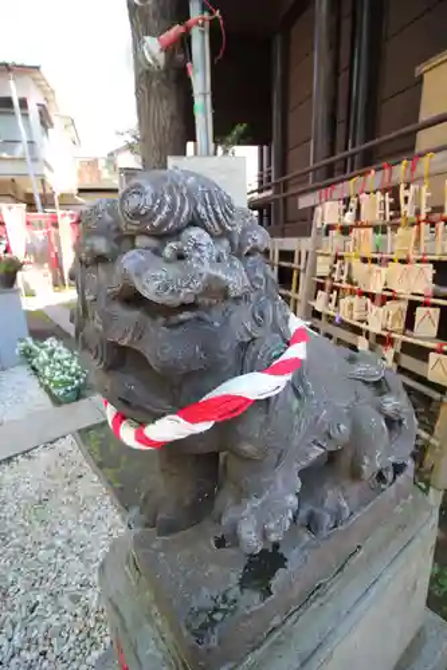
Input: Estimate the real-world distance between the point at (176, 215) and the wooden post @ (278, 121). No need to be exact. Spell it out.
Output: Four hundred sixty-eight centimetres.
Input: In this picture, how far from the camera is the wooden post @ (278, 121)? No need to be exact. Spell it out.
Output: Four hundred eighty-six centimetres.
Input: Report the depth value at the point at (218, 216). No need to be exact. Spell it out.
Output: Sixty-seven centimetres.
Input: If I'm looking through this camera, how far away is the point at (349, 567)? No need to be exact. Spell it out.
Output: One hundred nine centimetres.
Input: please estimate depth for the point at (389, 98)
No need to be exact. Spell it out.
Output: Three hundred twenty-two centimetres.
Input: Camera distance of the point at (176, 215)? No need to be exact. Spell it out.
Output: Sixty-four centimetres.
